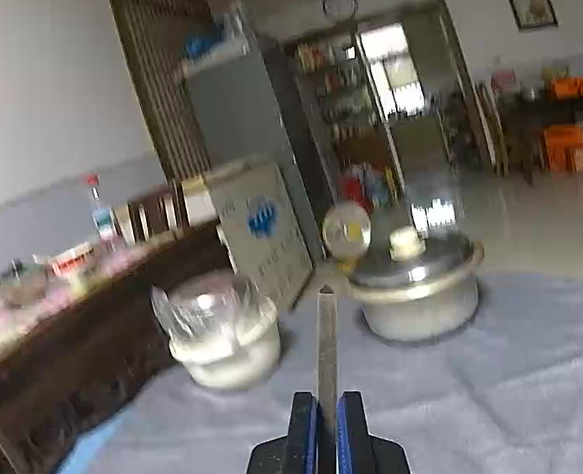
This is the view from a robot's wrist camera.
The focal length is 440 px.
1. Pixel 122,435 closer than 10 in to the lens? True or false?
False
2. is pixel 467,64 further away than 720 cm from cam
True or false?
False
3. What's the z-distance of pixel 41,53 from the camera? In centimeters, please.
About 189.6 cm
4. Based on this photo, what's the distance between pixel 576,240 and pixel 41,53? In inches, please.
About 122.2 in
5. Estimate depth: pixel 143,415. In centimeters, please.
About 64.5 cm
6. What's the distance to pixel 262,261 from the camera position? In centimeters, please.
About 229.9 cm
